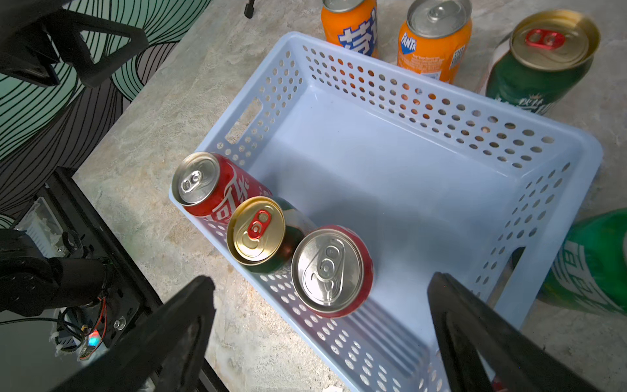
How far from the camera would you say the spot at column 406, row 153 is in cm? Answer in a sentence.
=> From the lens, the spot at column 406, row 153 is about 28.7 centimetres away.
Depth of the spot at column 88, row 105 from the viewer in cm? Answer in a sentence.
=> In camera coordinates, the spot at column 88, row 105 has a depth of 47.8 centimetres.
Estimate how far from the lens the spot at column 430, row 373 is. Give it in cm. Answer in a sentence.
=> The z-distance from the camera to the spot at column 430, row 373 is 8.3 centimetres.
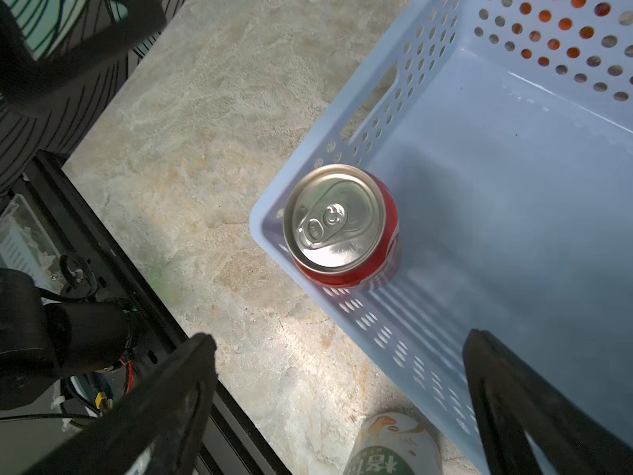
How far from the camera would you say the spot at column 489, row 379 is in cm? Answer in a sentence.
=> From the lens, the spot at column 489, row 379 is about 7.1 centimetres away.
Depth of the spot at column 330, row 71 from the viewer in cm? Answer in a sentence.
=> In camera coordinates, the spot at column 330, row 71 has a depth of 31.6 centimetres.
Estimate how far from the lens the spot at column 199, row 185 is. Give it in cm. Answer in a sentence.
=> The z-distance from the camera to the spot at column 199, row 185 is 32.8 centimetres.
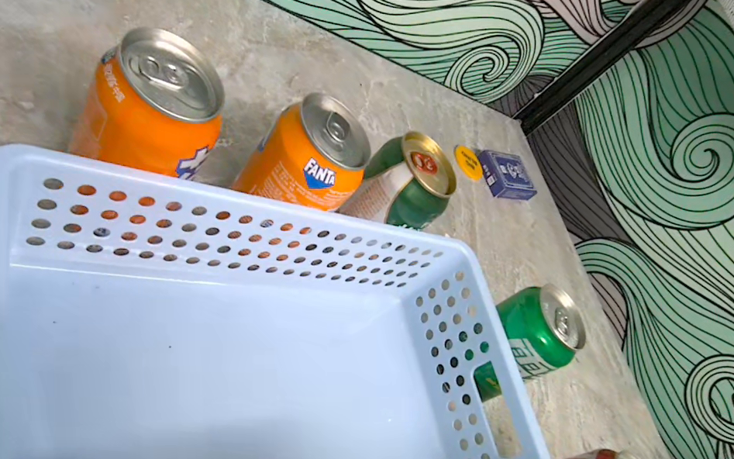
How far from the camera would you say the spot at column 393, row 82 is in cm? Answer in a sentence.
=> From the lens, the spot at column 393, row 82 is about 68.7 centimetres away.
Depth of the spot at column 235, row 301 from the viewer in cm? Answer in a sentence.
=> In camera coordinates, the spot at column 235, row 301 has a depth of 35.3 centimetres.
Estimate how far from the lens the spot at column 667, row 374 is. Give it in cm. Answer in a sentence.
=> The z-distance from the camera to the spot at column 667, row 374 is 75.3 centimetres.
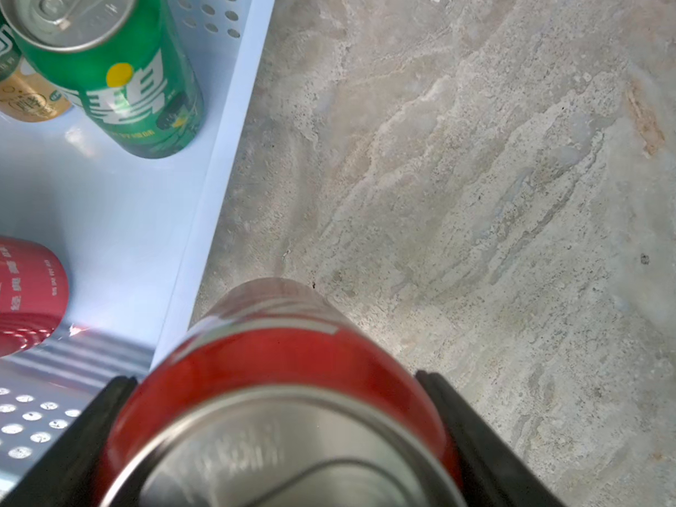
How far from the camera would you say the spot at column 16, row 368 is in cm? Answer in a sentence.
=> From the lens, the spot at column 16, row 368 is about 20.4 centimetres away.
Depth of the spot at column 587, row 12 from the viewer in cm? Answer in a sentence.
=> In camera coordinates, the spot at column 587, row 12 has a depth of 33.8 centimetres.
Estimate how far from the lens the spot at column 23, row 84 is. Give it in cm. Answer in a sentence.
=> The z-distance from the camera to the spot at column 23, row 84 is 18.0 centimetres.
